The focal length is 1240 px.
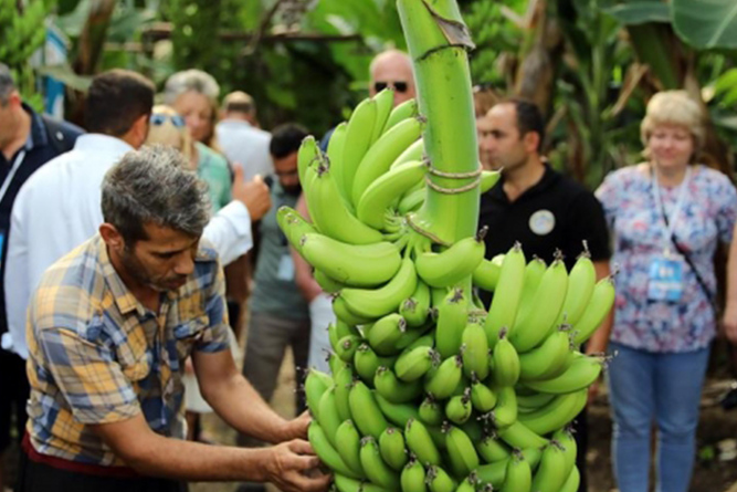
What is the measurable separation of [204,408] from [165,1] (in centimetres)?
756

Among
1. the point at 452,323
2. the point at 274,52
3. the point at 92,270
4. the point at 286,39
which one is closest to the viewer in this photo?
the point at 452,323

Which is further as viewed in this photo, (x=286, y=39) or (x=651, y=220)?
(x=286, y=39)

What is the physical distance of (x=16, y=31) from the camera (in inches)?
232

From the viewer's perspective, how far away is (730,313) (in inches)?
179

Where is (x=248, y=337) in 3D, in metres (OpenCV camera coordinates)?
(-0.52, 0.40, 5.41)

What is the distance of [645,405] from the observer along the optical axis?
4.70 m

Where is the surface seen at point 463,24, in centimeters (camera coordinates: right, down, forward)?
(16, -37, 206)

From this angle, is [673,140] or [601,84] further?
[601,84]

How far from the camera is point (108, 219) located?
105 inches

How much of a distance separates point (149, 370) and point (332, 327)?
2.09 feet

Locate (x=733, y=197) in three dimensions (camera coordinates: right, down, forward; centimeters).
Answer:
(137, -18, 471)

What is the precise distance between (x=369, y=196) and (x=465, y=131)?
0.29 meters

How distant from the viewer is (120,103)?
3899 mm

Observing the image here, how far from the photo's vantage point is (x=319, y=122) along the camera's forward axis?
36.7 ft

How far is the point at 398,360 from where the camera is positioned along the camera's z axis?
2.26 meters

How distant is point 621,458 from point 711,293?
713 millimetres

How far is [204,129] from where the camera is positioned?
5.55m

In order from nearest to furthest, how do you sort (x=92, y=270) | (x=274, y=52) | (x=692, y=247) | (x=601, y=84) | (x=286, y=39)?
(x=92, y=270)
(x=692, y=247)
(x=601, y=84)
(x=286, y=39)
(x=274, y=52)

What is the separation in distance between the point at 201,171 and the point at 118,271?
2233 millimetres

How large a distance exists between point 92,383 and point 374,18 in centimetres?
483

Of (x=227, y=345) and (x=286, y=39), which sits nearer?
(x=227, y=345)

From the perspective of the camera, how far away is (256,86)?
35.1ft
